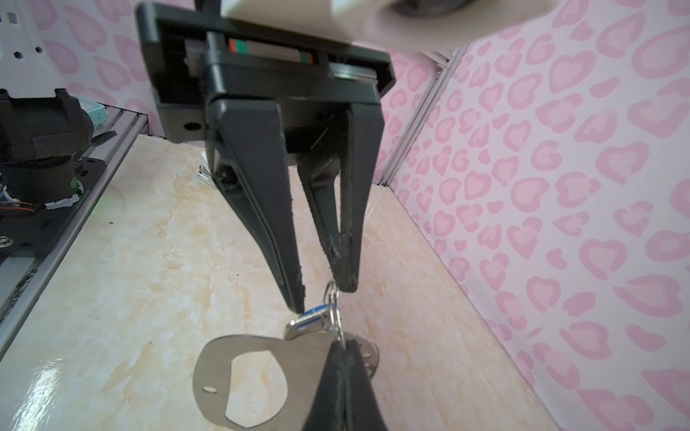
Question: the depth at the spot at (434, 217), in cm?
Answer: Approximately 72.0 cm.

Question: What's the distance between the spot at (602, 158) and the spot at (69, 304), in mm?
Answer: My estimate is 801 mm.

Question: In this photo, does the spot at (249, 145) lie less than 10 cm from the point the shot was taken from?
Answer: Yes

